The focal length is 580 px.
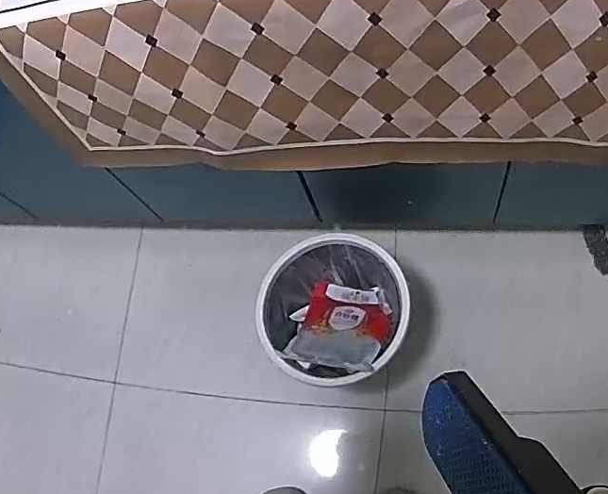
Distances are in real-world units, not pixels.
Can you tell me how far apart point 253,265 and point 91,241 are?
16.26 inches

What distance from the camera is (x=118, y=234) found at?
52.66 inches

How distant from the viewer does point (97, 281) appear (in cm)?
131.0

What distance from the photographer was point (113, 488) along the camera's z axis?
44.93 inches

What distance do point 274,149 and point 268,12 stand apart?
0.781ft

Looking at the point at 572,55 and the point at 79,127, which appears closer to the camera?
the point at 572,55

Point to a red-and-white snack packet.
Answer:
[347,308]

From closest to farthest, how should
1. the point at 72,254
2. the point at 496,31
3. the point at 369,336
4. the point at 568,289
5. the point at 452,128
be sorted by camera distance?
the point at 496,31 < the point at 452,128 < the point at 369,336 < the point at 568,289 < the point at 72,254

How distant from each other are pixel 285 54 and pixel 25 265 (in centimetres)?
105.5

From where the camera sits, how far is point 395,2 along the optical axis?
0.519 m

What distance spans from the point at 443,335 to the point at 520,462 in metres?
1.081

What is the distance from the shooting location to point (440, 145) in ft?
2.388

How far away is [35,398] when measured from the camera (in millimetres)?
1238

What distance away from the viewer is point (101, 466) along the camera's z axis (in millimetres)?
1164

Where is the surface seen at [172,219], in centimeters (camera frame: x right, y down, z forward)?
(-27.5, -5.8, 121.2)

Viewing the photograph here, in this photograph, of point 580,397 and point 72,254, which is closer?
point 580,397

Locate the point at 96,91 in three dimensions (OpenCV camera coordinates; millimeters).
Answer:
(-249, -189, 663)

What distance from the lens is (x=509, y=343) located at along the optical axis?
1.106 m
